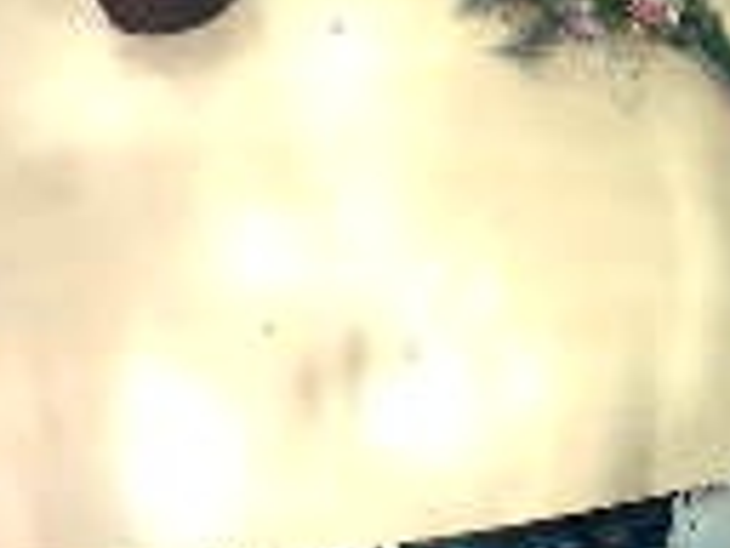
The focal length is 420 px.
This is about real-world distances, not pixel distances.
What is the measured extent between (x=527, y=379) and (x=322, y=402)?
6.42 inches

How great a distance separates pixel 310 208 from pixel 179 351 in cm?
14.3

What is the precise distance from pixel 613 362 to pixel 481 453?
14.1 centimetres

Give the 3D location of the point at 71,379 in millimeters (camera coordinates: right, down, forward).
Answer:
(-228, 66, 282)

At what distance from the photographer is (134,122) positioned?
1.067ft

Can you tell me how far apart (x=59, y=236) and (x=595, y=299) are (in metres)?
0.429

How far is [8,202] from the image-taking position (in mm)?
300

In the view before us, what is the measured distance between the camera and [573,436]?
334 mm

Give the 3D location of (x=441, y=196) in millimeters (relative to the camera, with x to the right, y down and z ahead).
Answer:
(58, -59, 347)

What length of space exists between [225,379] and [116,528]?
0.527 feet

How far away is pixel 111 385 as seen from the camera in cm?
28.6

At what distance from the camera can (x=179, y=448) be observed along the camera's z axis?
28.5 cm

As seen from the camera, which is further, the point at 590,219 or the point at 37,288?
the point at 590,219

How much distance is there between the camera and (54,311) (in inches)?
11.41

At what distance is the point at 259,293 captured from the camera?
31.4 centimetres

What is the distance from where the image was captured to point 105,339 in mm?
292

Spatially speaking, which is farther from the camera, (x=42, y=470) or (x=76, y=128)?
(x=76, y=128)

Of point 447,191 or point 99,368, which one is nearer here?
point 99,368

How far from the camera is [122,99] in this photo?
1.075 feet

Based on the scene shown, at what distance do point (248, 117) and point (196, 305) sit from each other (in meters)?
0.151

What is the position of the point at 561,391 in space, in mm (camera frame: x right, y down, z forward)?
(162, 82, 338)
